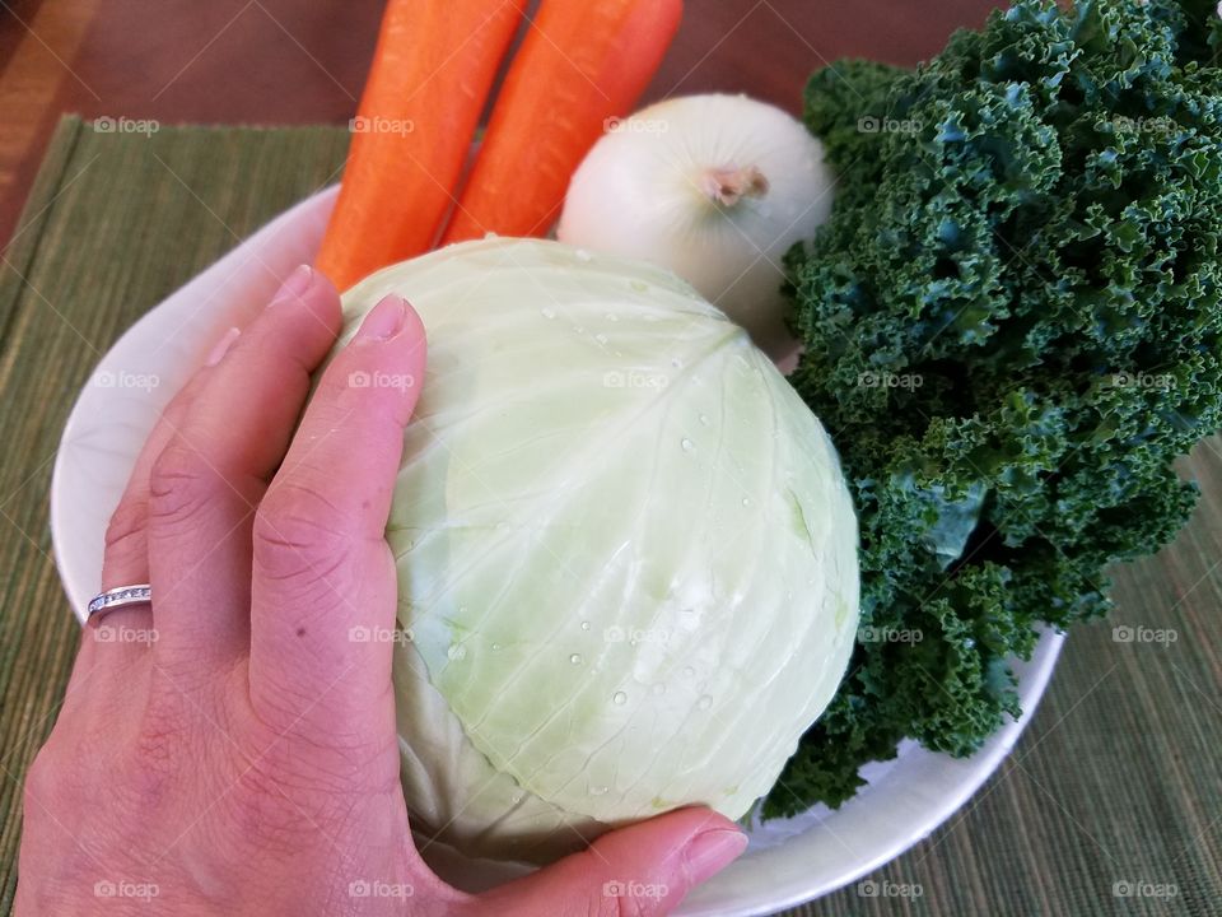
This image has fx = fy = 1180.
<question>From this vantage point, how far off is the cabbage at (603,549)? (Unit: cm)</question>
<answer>about 24.3 centimeters</answer>
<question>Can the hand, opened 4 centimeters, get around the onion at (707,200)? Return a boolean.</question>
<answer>false</answer>
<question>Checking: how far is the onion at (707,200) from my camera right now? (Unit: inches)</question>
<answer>about 13.5 inches</answer>
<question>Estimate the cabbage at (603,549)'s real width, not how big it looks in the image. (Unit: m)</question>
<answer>about 0.122 meters</answer>
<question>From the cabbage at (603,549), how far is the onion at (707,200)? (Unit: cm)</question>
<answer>about 14.0 centimeters</answer>
